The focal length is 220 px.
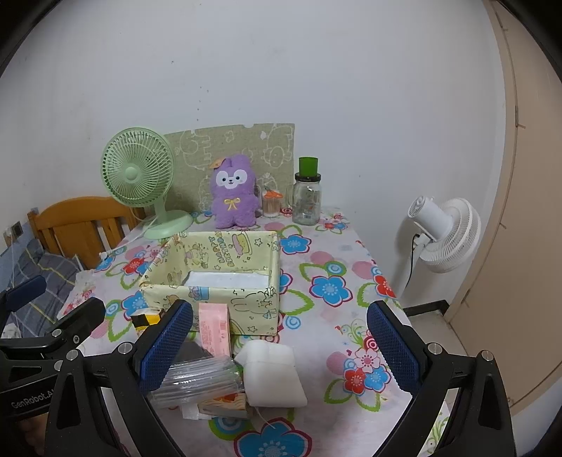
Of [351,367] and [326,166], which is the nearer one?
[351,367]

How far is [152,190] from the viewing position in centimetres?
46.7

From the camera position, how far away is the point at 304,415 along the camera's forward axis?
0.194 metres

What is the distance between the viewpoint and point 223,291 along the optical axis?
25.1 centimetres

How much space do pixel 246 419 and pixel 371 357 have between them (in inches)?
7.46

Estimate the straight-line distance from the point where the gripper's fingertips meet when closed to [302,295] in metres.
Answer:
0.257

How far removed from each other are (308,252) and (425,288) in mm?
962

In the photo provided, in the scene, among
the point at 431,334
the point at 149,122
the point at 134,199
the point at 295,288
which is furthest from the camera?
the point at 431,334

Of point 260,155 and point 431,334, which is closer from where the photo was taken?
point 260,155

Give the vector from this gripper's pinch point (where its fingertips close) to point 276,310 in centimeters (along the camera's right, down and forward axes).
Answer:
(-0.5, 5.4, 14.1)

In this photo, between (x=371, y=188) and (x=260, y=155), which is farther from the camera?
(x=371, y=188)

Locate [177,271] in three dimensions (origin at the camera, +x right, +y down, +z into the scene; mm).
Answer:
(-187, 57, 365)

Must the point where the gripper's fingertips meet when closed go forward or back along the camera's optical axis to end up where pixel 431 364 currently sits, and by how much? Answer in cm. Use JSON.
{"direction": "back", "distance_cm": 7.4}

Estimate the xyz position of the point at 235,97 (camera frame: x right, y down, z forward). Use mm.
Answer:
(-133, -432, 543)

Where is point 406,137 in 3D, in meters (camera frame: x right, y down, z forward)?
(0.452, -0.365, 0.610)

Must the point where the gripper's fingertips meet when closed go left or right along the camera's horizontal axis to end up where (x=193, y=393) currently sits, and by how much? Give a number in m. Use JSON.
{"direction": "left", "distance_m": 0.092}

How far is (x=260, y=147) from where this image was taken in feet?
2.064

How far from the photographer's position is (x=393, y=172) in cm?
67.5

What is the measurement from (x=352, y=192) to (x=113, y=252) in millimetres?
792

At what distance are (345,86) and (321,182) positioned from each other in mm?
339

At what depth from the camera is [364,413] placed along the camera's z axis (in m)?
0.186

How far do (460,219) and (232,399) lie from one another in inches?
30.40

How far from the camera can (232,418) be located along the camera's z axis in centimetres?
18.9

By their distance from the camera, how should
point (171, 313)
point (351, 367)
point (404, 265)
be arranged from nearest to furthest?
point (171, 313) → point (351, 367) → point (404, 265)

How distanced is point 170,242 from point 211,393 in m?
0.268

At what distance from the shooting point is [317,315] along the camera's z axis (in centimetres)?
33.5

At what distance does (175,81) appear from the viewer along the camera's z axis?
48.9 cm
